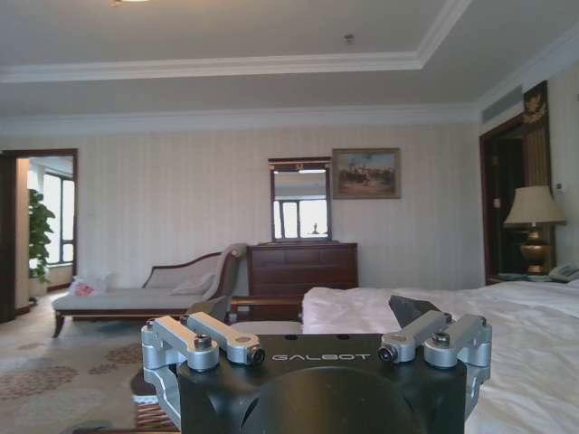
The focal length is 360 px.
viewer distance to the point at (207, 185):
161 inches
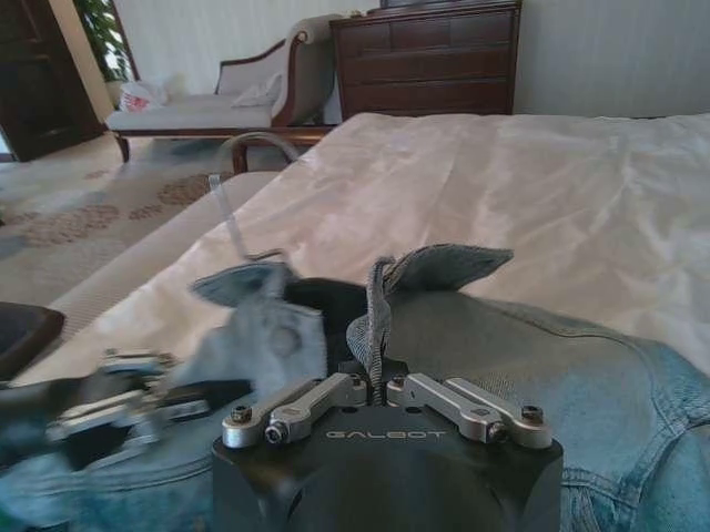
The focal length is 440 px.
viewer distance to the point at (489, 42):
98 inches
